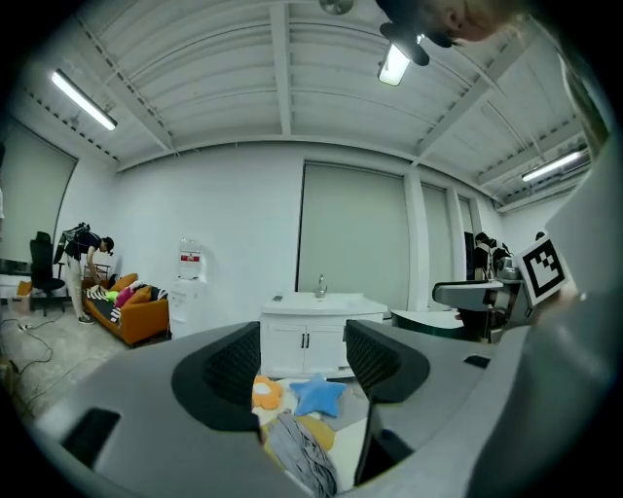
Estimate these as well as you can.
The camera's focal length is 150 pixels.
distance from camera to point (283, 320): 1.0 m
farther from camera (point (409, 282) vs point (234, 342)): point (409, 282)
sensor-to-point (342, 214) distance: 1.8 m
estimated depth of point (440, 243): 1.8 m
point (368, 186) depth (from camera): 1.9 m
point (440, 243) to point (342, 214) dist: 1.7 m
point (431, 185) depth value: 1.9 m
